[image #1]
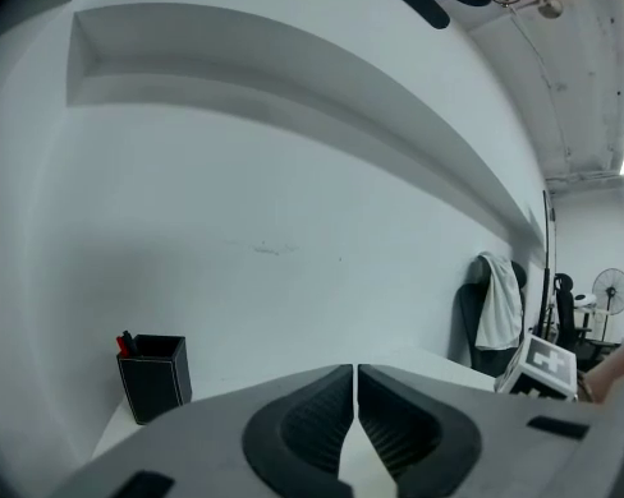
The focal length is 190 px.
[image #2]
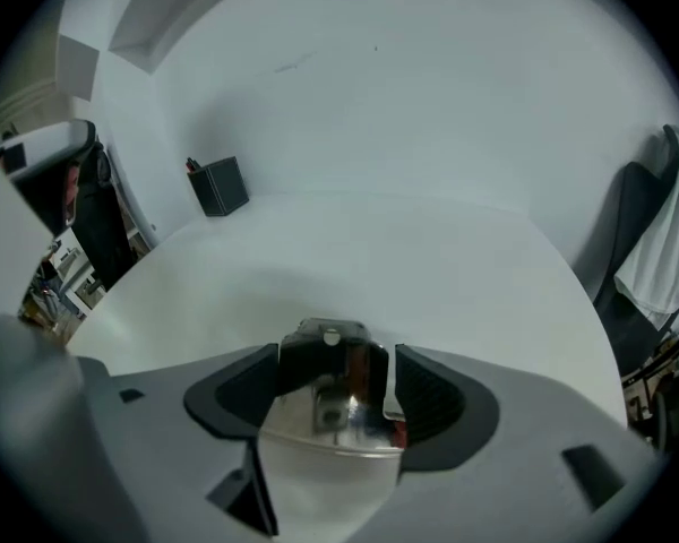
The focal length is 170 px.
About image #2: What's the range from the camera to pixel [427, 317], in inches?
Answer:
6.0 in
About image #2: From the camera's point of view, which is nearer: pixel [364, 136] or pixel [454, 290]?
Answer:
Pixel [454, 290]
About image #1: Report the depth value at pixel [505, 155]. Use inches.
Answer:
25.5 in
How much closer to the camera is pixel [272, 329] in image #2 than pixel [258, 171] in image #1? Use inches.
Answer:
10.2 in
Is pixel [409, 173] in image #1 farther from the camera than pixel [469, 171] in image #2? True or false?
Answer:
True
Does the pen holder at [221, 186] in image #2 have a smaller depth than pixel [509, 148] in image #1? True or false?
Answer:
True
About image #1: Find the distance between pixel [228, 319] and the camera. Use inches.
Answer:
14.7 in
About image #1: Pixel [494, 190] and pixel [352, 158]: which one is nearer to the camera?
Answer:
Pixel [352, 158]
